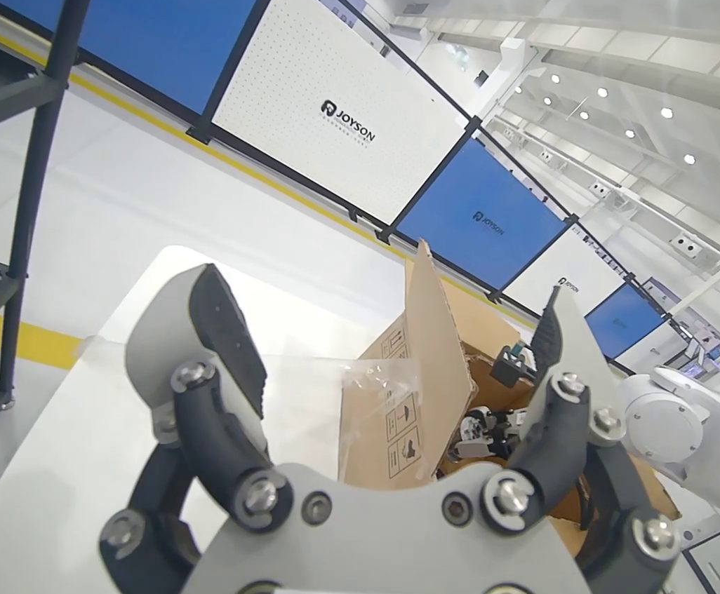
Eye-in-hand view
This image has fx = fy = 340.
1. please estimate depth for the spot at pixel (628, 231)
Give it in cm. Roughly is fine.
Maybe 676 centimetres.
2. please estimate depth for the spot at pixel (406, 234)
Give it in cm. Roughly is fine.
Maybe 278 centimetres.
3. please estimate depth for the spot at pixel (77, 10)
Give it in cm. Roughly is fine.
Maybe 33 centimetres.
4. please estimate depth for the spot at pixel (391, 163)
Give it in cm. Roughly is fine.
Maybe 236 centimetres.
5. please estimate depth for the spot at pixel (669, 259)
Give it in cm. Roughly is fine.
Maybe 627 centimetres.
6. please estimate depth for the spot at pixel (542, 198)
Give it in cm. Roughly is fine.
Maybe 272 centimetres.
